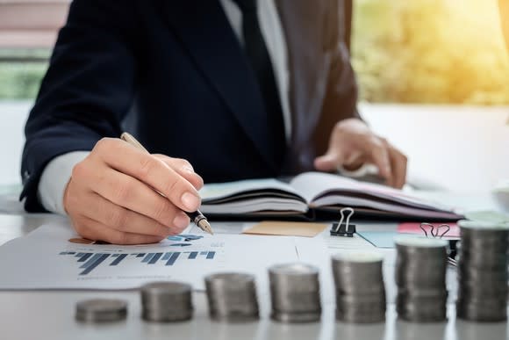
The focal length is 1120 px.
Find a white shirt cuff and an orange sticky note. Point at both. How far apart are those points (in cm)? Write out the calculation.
White shirt cuff: at (57, 180), depth: about 125.9 cm
Orange sticky note: at (287, 228), depth: about 120.4 cm
Gap across the image: about 26.2 cm
Depth gap = 125.9 - 120.4 = 5.5 cm
Distance = sqrt(gap across the image^2 + depth gap^2) = sqrt(26.2^2 + 5.5^2) = 26.8 cm
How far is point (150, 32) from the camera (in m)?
1.701
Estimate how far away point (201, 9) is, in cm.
169.6
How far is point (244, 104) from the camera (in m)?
1.715
